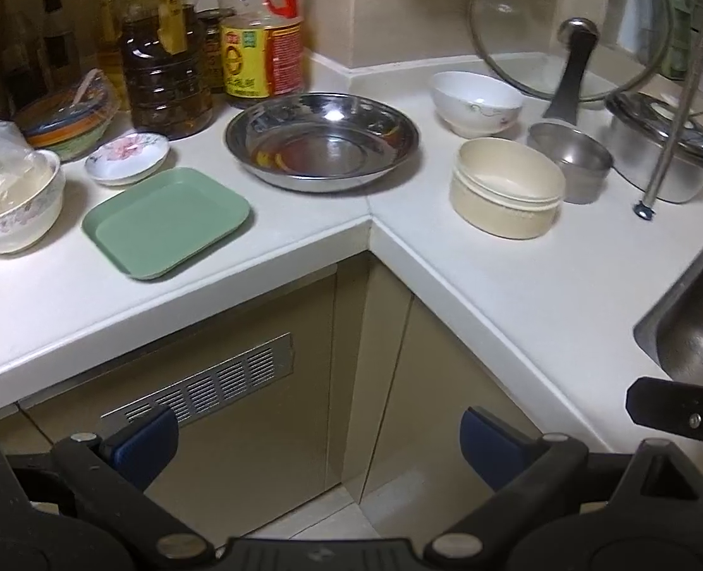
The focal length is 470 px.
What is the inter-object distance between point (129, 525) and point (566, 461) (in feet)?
0.27

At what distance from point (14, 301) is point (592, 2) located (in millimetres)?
996

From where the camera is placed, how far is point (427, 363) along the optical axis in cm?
50.2

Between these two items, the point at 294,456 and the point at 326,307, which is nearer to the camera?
the point at 326,307

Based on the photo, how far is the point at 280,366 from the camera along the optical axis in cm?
56.1

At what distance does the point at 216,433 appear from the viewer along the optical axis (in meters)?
0.57

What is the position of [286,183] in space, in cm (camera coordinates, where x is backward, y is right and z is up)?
(-47.7, -6.7, 10.6)

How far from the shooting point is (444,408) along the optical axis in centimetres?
50.4

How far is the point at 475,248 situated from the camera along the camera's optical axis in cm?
44.6

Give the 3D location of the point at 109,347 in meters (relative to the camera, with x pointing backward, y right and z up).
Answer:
(-0.361, -0.205, -0.052)

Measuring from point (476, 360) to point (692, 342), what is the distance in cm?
23.5

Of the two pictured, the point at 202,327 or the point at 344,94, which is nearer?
the point at 202,327

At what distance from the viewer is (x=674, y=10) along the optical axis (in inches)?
20.90

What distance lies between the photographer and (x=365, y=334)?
0.60 metres

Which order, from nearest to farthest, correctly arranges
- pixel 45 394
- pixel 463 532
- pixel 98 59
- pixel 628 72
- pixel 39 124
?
pixel 463 532 → pixel 45 394 → pixel 39 124 → pixel 98 59 → pixel 628 72

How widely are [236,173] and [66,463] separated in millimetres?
471

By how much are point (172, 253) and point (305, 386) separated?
288mm

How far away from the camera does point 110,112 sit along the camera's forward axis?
0.54m

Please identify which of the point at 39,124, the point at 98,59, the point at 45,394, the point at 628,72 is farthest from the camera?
the point at 628,72

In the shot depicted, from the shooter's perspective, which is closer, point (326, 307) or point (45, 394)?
point (45, 394)

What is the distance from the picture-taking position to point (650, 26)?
0.61 meters

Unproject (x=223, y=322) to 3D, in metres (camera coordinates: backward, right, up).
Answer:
(-0.451, -0.126, -0.036)

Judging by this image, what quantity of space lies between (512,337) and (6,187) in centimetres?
48.1
